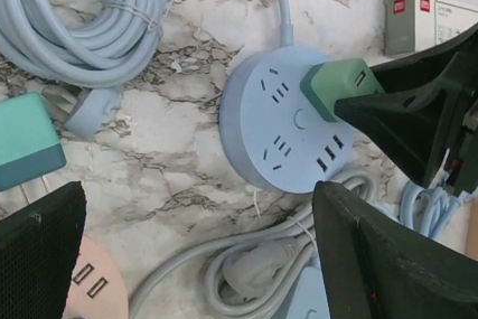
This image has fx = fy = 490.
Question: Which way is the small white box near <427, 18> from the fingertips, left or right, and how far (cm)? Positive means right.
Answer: +18.8

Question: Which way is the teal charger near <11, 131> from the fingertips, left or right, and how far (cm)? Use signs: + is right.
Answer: -10.5

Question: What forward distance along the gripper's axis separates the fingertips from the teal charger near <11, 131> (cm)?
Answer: 8.5

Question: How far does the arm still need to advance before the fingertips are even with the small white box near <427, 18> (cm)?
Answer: 26.2

